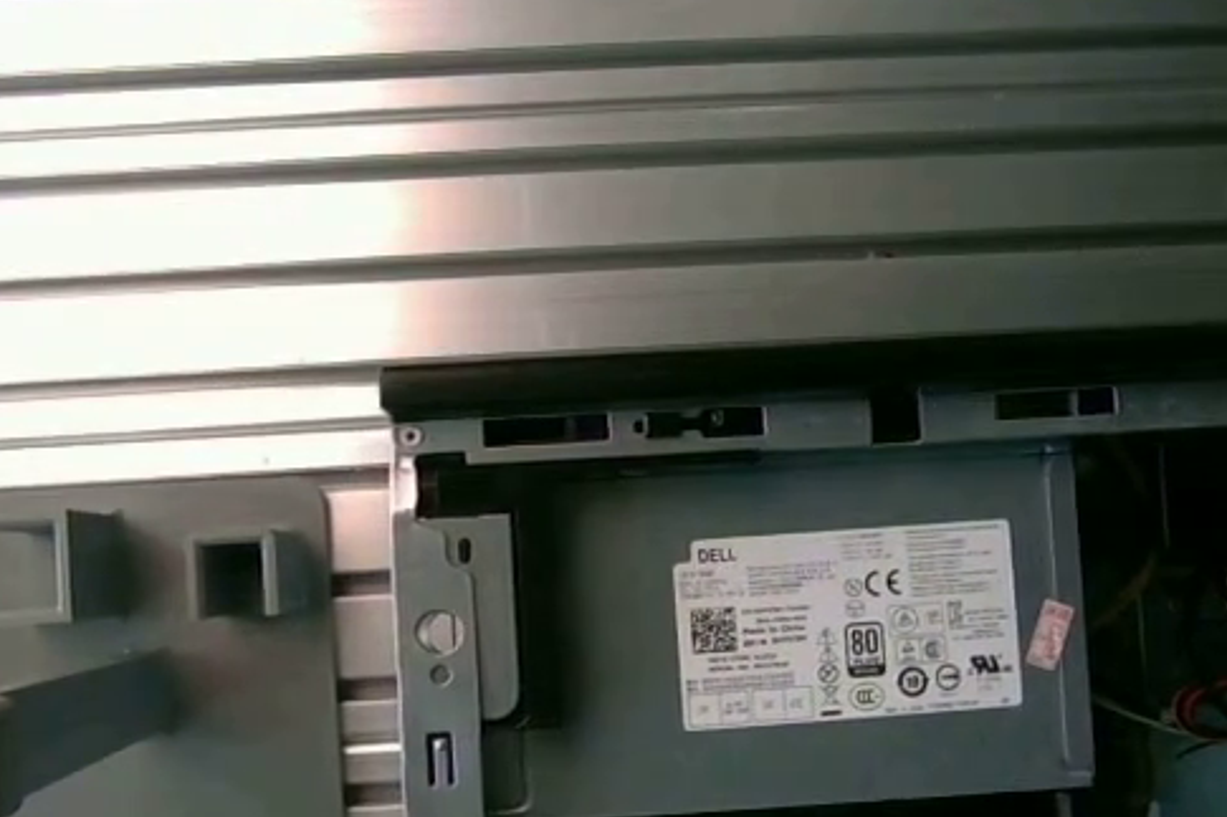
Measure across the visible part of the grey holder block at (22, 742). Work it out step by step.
True span: about 2.8 cm
Endpoints: (11, 687), (32, 791)
Span in pixels = sqrt((32 - 11)^2 + (791 - 687)^2) = 106 px
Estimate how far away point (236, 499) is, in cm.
37.6
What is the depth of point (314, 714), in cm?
37.4
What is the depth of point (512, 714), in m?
0.212
